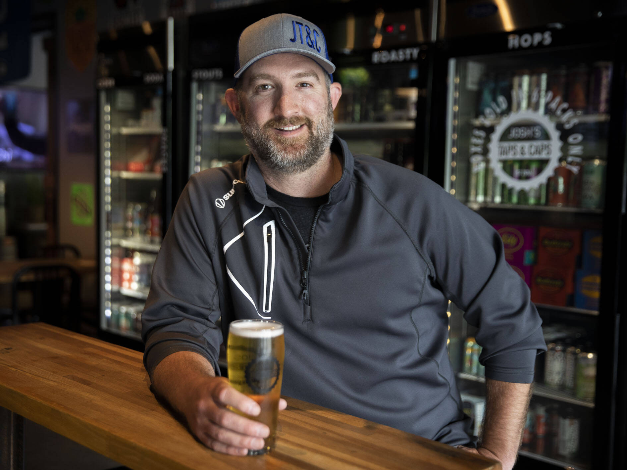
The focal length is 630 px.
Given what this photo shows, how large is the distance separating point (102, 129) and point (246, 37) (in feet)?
11.1

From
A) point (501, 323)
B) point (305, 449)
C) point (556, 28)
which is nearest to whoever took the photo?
point (305, 449)

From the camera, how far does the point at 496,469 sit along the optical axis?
39.8 inches

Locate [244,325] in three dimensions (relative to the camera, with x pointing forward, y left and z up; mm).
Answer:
(1053, 116, -153)

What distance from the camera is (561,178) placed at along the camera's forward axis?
113 inches

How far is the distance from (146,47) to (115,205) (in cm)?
127

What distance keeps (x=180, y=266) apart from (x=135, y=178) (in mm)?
3627

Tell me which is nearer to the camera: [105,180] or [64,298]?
[105,180]

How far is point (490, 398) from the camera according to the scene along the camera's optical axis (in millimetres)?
1617

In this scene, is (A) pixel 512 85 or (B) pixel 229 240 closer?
(B) pixel 229 240

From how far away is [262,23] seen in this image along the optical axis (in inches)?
64.1

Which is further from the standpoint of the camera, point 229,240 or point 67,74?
point 67,74

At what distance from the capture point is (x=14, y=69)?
5.35m

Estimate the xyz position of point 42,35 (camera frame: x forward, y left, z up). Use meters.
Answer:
(8.23, 3.57, 2.64)

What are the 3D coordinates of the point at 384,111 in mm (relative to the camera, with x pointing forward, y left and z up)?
(3478, -390, 684)

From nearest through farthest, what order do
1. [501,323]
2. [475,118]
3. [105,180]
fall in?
[501,323] → [475,118] → [105,180]

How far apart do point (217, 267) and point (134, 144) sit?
141 inches

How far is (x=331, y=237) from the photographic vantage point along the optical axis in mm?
1625

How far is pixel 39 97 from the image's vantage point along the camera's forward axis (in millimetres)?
8753

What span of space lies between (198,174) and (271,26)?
0.48m

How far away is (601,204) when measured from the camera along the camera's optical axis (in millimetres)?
2757

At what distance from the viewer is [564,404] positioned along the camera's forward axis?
299 centimetres

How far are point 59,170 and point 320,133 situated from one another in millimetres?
5759
